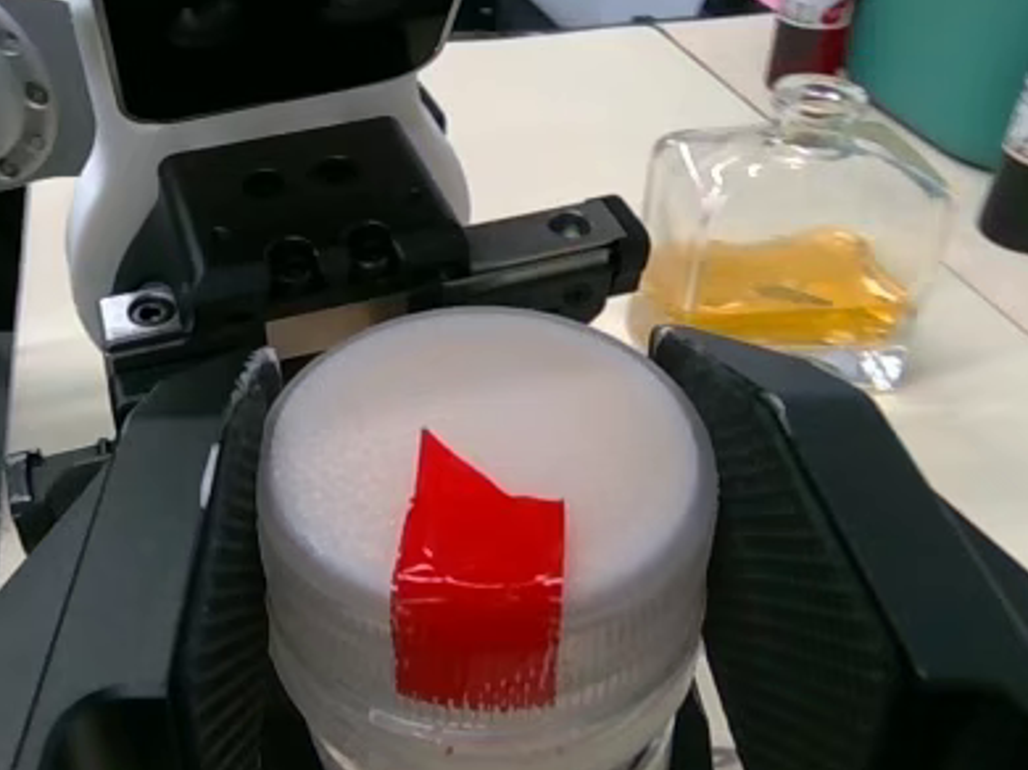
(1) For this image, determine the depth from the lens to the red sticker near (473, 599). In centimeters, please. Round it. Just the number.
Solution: 7
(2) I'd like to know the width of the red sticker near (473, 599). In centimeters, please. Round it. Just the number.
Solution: 1
